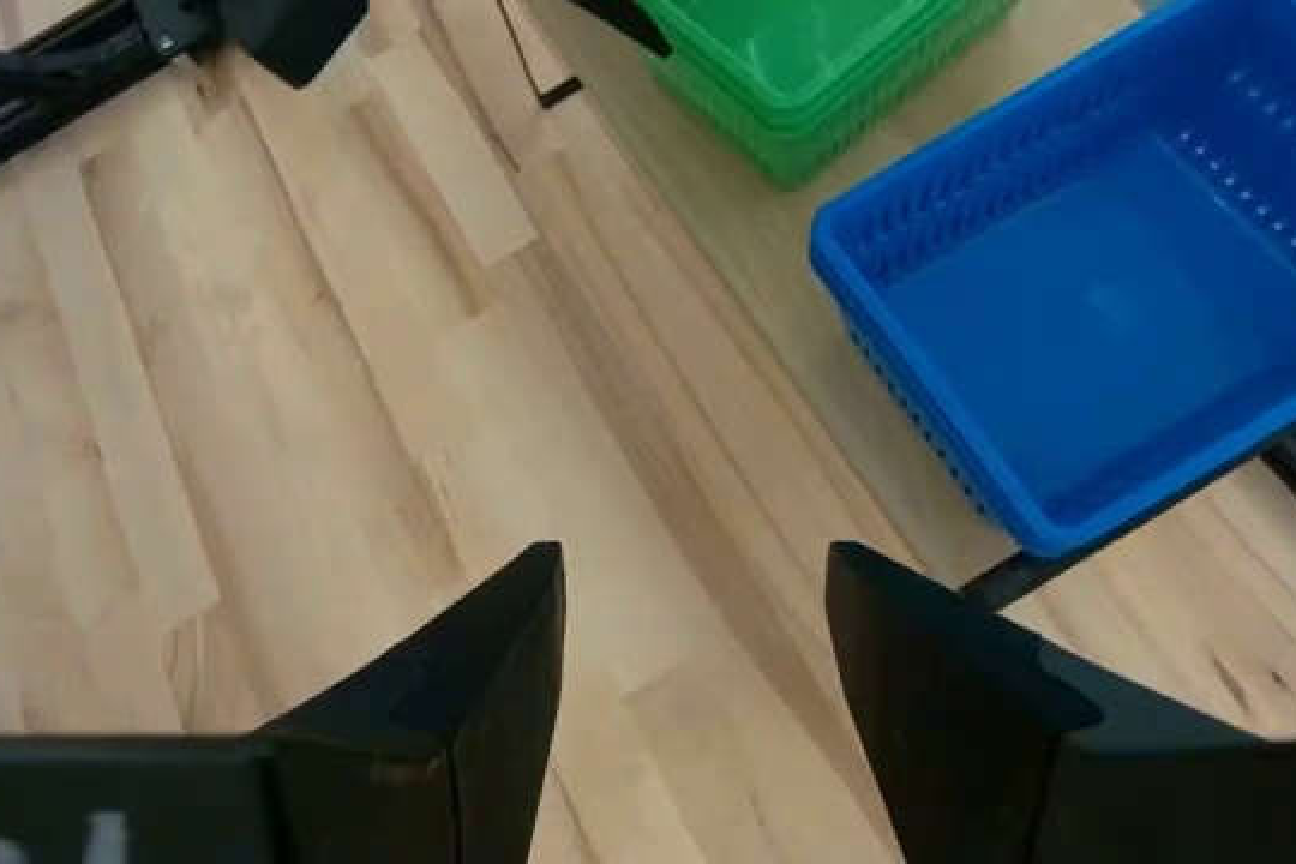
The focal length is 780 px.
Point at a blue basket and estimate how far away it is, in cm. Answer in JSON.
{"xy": [1119, 286], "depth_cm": 26.0}
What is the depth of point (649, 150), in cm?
32.8
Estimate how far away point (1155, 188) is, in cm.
26.6
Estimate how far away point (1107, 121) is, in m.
0.252
